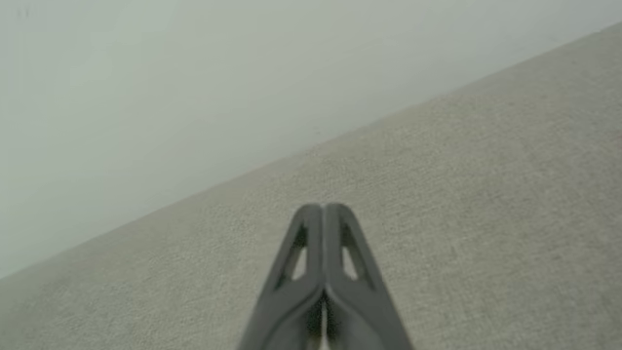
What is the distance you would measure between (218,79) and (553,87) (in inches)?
16.81

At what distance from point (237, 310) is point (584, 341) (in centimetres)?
19.4

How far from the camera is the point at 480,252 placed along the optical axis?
254 mm

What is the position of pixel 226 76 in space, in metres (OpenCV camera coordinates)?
(-0.114, -0.134, 0.648)

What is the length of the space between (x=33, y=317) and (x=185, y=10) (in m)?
0.395

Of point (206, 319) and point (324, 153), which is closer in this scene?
point (206, 319)

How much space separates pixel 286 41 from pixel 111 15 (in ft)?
0.744

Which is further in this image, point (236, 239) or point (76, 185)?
point (76, 185)

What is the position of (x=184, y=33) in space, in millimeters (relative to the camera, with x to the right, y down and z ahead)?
(-164, -184, 624)

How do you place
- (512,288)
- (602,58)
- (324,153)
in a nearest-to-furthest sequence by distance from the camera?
(512,288), (602,58), (324,153)

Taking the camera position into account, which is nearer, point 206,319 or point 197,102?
point 206,319

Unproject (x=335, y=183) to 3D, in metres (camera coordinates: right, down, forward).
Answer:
(0.019, 0.006, 0.384)

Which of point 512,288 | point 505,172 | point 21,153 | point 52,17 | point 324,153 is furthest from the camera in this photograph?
point 21,153

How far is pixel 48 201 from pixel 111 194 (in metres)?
0.114

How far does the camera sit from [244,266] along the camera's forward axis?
339 millimetres

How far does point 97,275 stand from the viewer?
17.42 inches

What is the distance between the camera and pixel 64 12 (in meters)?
0.620

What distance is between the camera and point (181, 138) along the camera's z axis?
70.0cm

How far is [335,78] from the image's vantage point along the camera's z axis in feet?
2.101

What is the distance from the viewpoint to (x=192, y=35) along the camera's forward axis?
62.5cm

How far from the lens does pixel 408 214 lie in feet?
1.005

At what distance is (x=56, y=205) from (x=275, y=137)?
39.0 centimetres

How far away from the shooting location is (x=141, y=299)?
364mm
